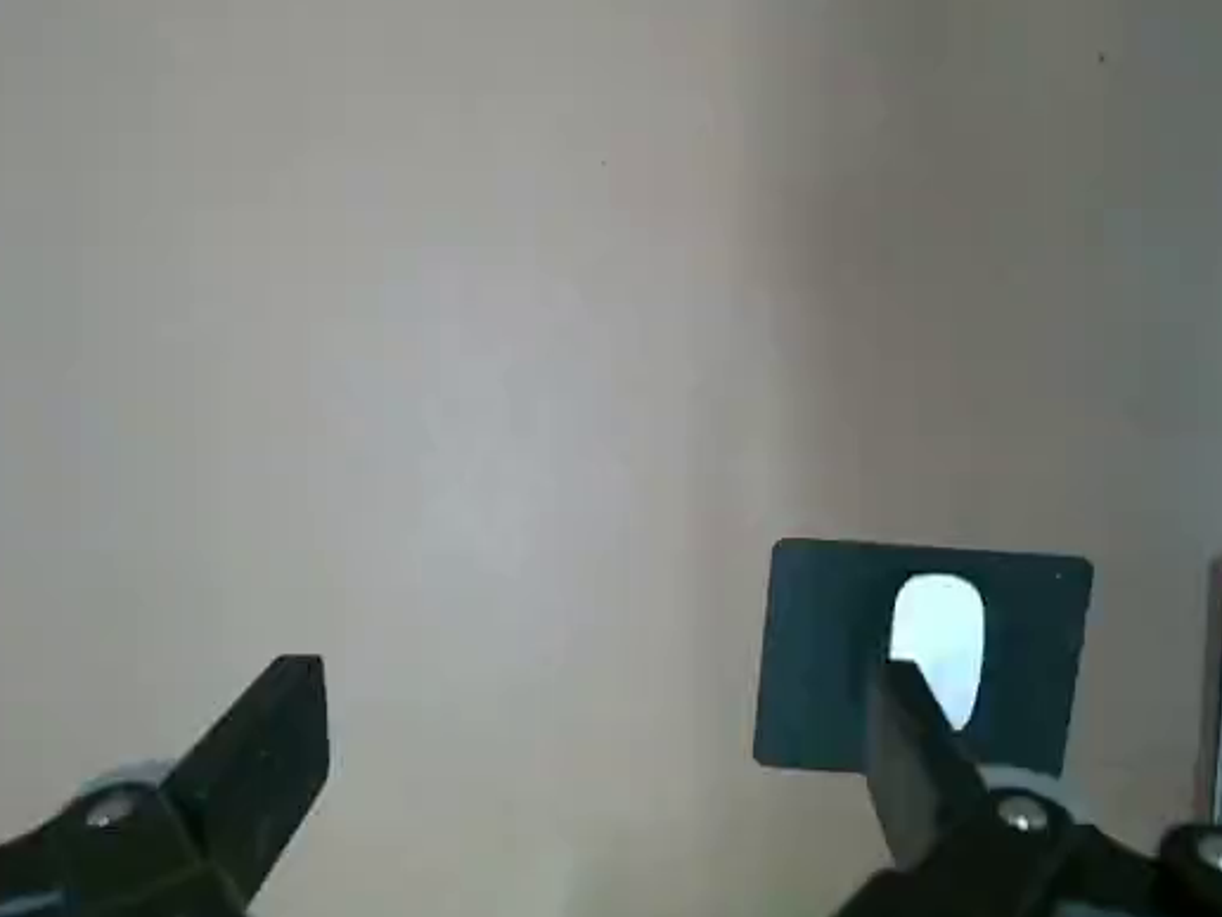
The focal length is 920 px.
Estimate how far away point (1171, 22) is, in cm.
53.2
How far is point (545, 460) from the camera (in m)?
0.588
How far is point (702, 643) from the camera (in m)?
0.606
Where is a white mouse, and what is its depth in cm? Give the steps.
Location: (941, 610)
Opposite edges: (891, 645), (981, 655)
Size in the image = sqrt((981 - 891)^2 + (655 - 645)^2) = 91 px
True size ≈ 5.8 cm
Distance from the camera = focal length * true size / size in the image = 920 * 5.8 / 91 = 58.6 cm
